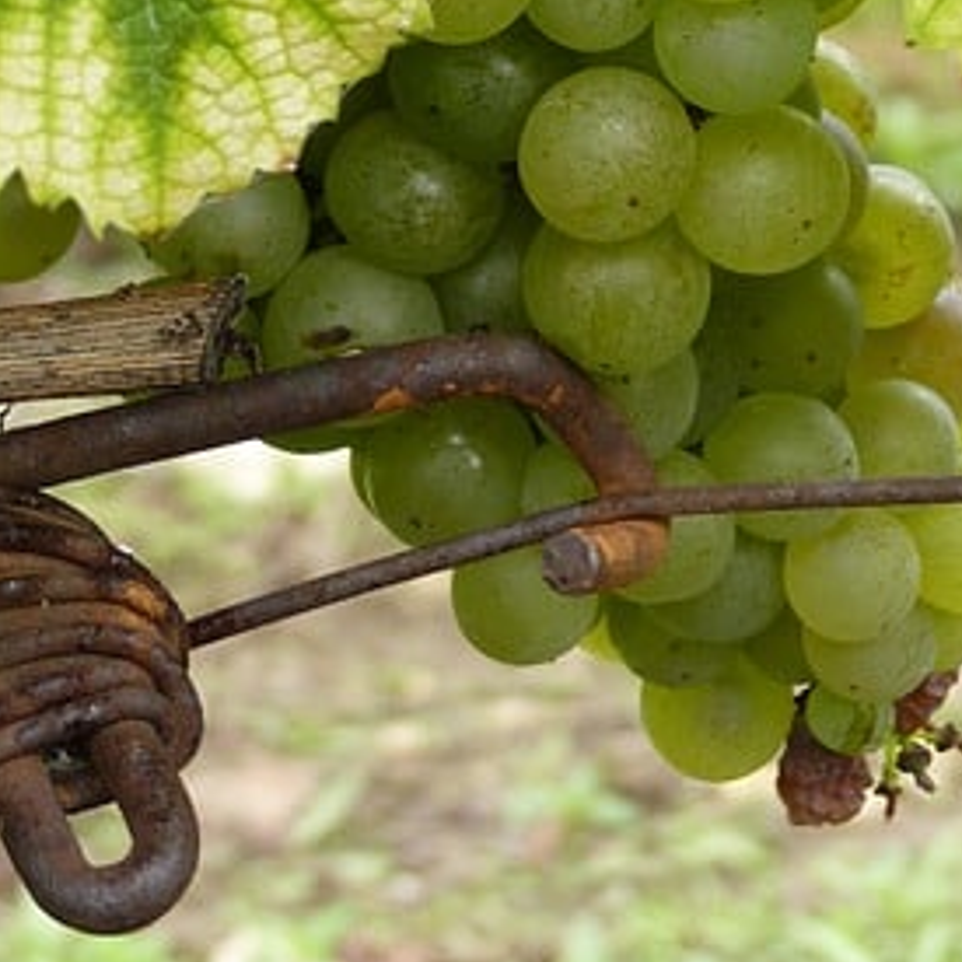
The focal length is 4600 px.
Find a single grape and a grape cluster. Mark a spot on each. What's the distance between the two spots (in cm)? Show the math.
Single grape: pixel (617, 299), depth ≈ 38.2 cm
Grape cluster: pixel (641, 113), depth ≈ 38.0 cm
Difference in the image plane ≈ 1.6 cm
Depth difference = 38.2 - 38.0 = 0.2 cm
Total distance = sqrt(difference in the image plane^2 + depth difference^2) = sqrt(1.6^2 + 0.2^2) = 1.6 cm
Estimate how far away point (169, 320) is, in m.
0.37
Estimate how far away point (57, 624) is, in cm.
36.4
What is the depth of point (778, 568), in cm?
40.8
